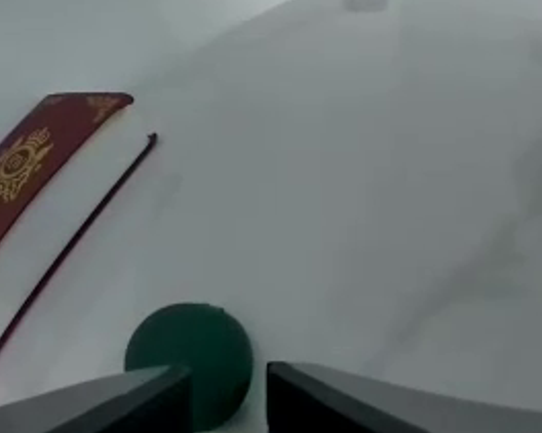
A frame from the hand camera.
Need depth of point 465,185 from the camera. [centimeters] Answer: About 14.5 centimeters.
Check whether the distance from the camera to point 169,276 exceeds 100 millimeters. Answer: yes
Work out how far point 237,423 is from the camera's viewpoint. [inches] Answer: Depth: 4.2 inches.
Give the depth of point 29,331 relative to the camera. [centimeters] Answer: Roughly 14.6 centimeters from the viewpoint.
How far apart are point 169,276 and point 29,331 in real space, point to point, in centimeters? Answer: About 10.0 centimeters, straight-line.
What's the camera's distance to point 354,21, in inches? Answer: About 10.2 inches.
